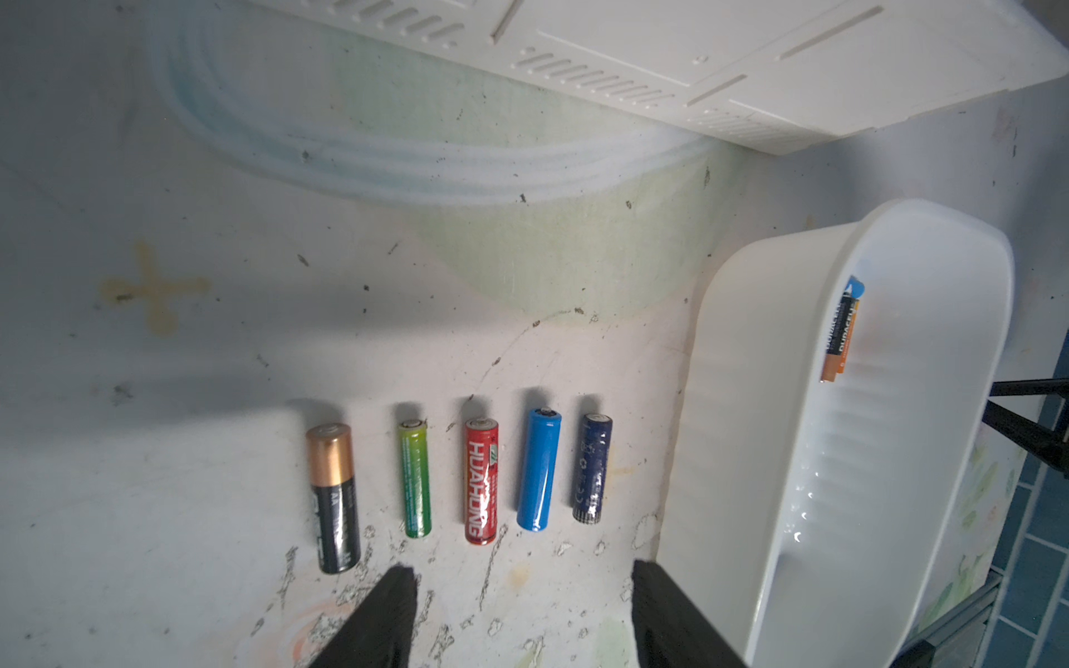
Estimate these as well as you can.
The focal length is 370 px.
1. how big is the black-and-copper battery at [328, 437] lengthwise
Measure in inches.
1.9
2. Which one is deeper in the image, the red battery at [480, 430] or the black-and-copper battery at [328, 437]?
red battery
